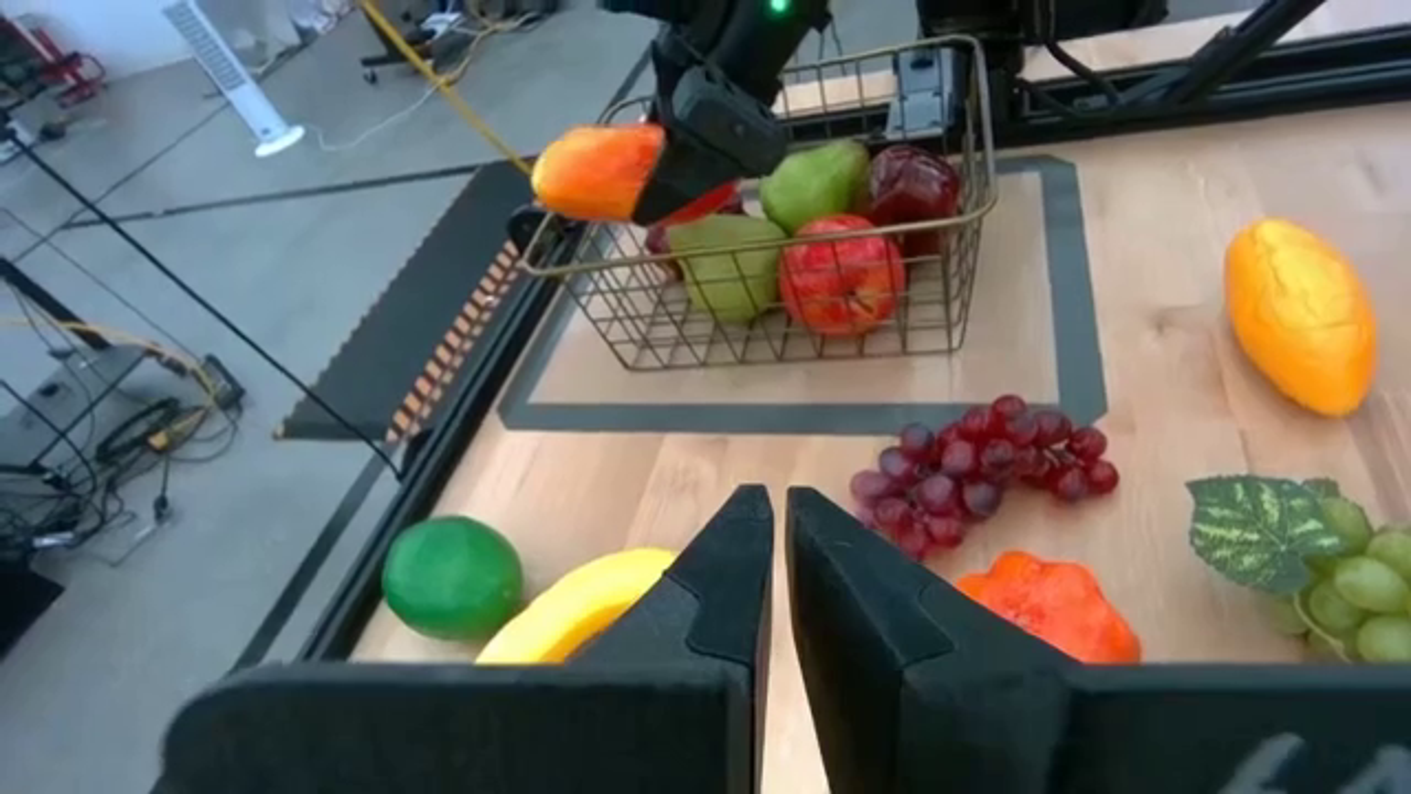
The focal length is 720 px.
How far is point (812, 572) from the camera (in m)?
0.088
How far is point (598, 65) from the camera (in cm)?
352.1
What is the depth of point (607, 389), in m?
0.533
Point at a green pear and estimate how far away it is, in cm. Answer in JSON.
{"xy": [810, 188], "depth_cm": 51.5}
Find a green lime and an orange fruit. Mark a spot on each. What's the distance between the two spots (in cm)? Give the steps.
Green lime: at (453, 576), depth ≈ 38.2 cm
Orange fruit: at (1295, 296), depth ≈ 35.2 cm
Gap in the image plane ≈ 45.4 cm
Depth gap = 38.2 − 35.2 = 3.0 cm
Total distance = √(gap in the image plane² + depth gap²) = √(45.4² + 3.0²) = 45.5 cm
